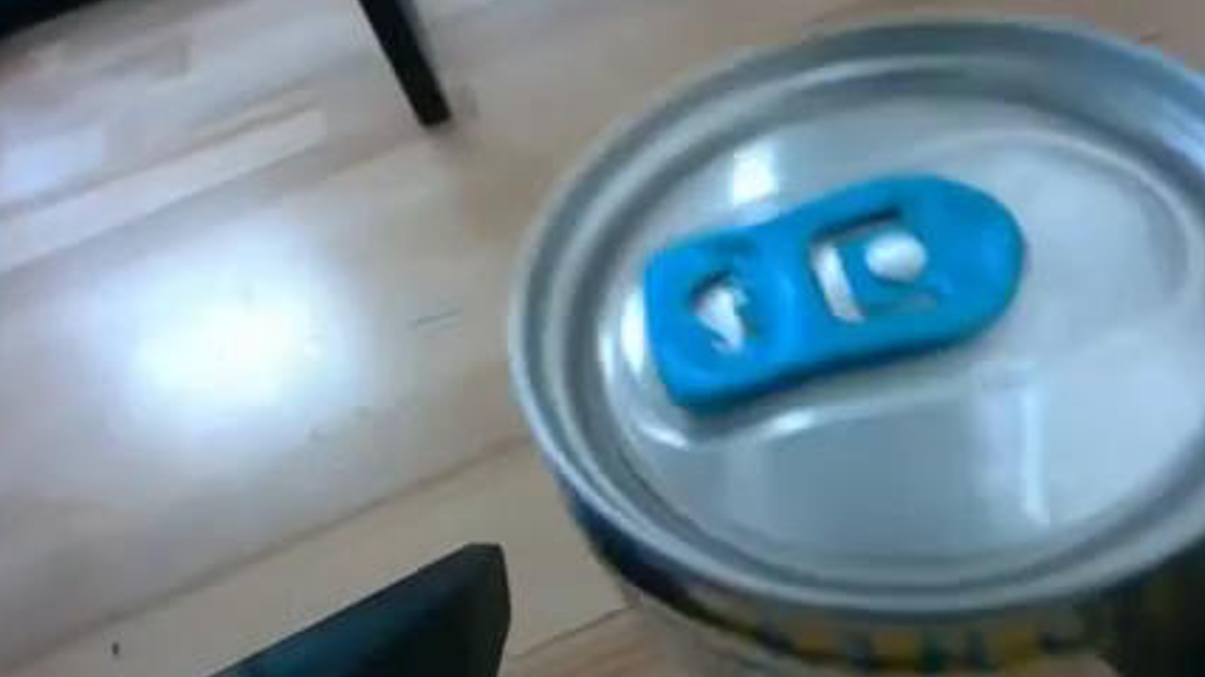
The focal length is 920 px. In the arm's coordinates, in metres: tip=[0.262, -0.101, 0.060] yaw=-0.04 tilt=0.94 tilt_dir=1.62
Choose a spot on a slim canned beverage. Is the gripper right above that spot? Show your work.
Slim canned beverage: pixel (924, 328)
Where the gripper would land: (826, 585)
Offset right in the picture ~ 0.010 m
Offset up in the picture ~ -0.002 m
Picture right, in the arm's axes = (cos(yaw), sin(yaw)) = (cos(-0.04), sin(-0.04)) = (0.999, -0.040)
Picture up, in the arm's axes = (-sin(yaw), cos(yaw)) = (0.040, 0.999)
Move = offset right * picture right + offset up * picture up = 0.010 * (0.999, -0.040) + (-0.002) * (0.040, 0.999) = (0.010, -0.002) m
Target = tip + move = (0.262, -0.101) + (0.010, -0.002) = (0.272, -0.103) m
Length of the move = sqrt(0.010**2 + (-0.002)**2) = 0.010 m
Lined up (within 0.02 m)? 0.010 < 0.02, so yes
